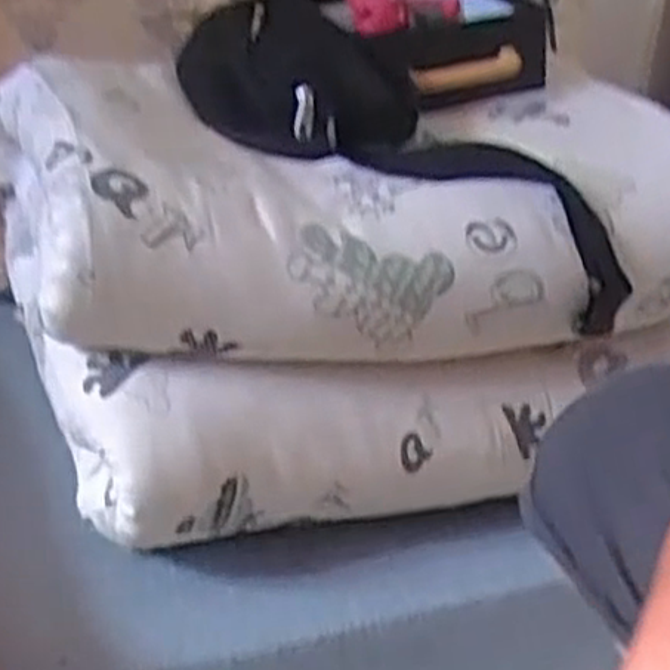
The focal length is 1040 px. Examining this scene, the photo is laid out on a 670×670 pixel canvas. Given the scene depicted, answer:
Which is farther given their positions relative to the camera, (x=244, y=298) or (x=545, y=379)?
(x=545, y=379)

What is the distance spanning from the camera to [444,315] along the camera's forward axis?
0.701m

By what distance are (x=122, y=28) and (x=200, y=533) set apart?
0.491 metres

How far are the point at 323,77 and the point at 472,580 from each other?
1.310 feet

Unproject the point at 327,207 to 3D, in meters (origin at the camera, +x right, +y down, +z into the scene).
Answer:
(-0.005, -0.086, 0.707)

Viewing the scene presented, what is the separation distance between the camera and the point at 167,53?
0.974 m

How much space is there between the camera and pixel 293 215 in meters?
0.684

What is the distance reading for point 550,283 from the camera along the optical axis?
2.370 feet

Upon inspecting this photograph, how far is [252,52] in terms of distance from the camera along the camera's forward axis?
85.0cm

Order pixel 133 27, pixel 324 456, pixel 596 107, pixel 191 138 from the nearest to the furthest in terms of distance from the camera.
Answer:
pixel 324 456 < pixel 191 138 < pixel 596 107 < pixel 133 27

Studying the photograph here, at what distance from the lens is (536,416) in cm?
77.0

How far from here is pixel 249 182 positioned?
703 millimetres

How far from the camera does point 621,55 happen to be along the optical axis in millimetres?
1294

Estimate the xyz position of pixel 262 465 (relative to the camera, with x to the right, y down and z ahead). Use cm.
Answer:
(-4.8, 8.5, 67.9)

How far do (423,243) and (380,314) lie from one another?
0.060 m

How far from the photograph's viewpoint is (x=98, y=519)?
0.700m

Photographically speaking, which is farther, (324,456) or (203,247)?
(324,456)

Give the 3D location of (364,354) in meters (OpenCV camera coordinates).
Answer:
(0.020, 0.013, 0.698)

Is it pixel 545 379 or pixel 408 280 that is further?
pixel 545 379

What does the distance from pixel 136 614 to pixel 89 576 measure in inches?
1.82

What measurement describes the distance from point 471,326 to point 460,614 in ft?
0.688

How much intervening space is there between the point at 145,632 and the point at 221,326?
208 millimetres

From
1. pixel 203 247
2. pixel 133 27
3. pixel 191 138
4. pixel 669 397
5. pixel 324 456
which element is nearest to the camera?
pixel 669 397
